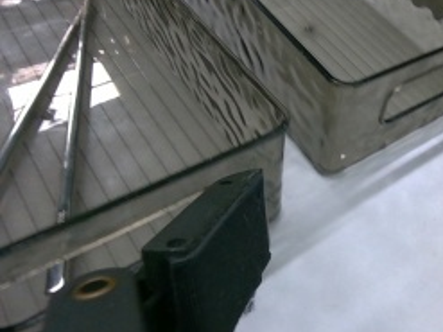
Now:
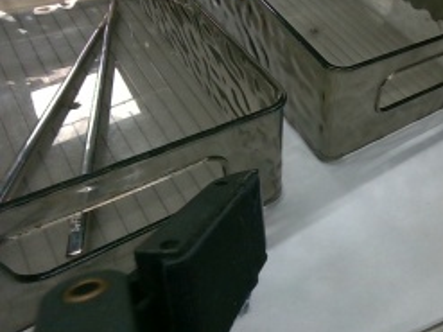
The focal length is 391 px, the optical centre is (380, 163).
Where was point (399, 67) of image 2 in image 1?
[407, 78]
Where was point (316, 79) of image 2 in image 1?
[318, 92]
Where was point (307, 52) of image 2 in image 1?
[309, 64]
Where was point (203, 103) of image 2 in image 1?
[192, 110]
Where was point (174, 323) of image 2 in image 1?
on the gripper
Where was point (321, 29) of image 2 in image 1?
[317, 27]
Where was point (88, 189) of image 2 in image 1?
[71, 234]
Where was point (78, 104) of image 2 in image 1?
[52, 113]
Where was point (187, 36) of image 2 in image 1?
[173, 39]
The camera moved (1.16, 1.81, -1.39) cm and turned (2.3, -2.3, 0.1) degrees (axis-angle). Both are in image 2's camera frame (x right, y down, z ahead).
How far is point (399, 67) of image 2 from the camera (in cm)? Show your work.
Same point in image 1: (407, 78)
Lens distortion: small
With the camera's turn undone = (407, 78) rotated by (-2.3, 2.3, -0.1) degrees = (422, 94)
Shift in y = 94 - 67 = 27 px
Pixels from centre = 94 - 163 = -69 px
Depth = (focal length * move down - pixels from centre * move ahead) / shift = (391 * 1.81 - (-69) * (-1.39)) / 27 = (707.71 - 95.91) / 27 = 611.8 / 27 = 22.7 cm
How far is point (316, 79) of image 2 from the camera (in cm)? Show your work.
Same point in image 1: (318, 92)
Lens distortion: small
With the camera's turn undone = (318, 92) rotated by (-2.3, 2.3, -0.1) degrees = (334, 109)
Shift in y = 109 - 79 = 30 px
Pixels from centre = 109 - 163 = -54 px
Depth = (focal length * move down - pixels from centre * move ahead) / shift = (391 * 1.81 - (-54) * (-1.39)) / 30 = (707.71 - 75.06) / 30 = 632.65 / 30 = 21.1 cm
